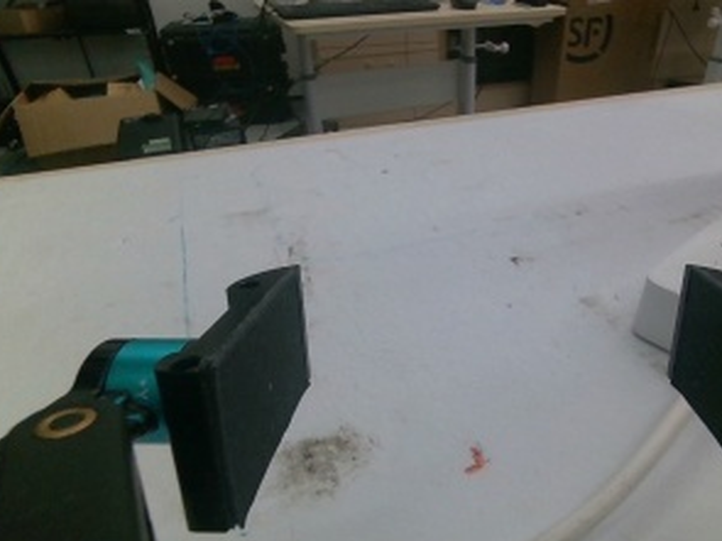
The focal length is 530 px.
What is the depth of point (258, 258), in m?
0.297
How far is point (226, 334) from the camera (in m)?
0.076
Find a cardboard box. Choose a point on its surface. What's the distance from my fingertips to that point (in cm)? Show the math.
Where the fingertips would meet: pixel (491, 323), depth ≈ 11.2 cm
Cardboard box: pixel (595, 45), depth ≈ 250.4 cm
Ahead = object depth − fingertip depth = 250.4 − 11.2 = 239.2 cm
Right of the fingertips ≈ 72.6 cm
Down from the fingertips ≈ -117.6 cm
Total distance = √(ahead² + right² + down²) = √(239.2² + 72.6² + (-117.6)²) = 276.3 cm
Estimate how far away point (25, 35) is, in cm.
239.7
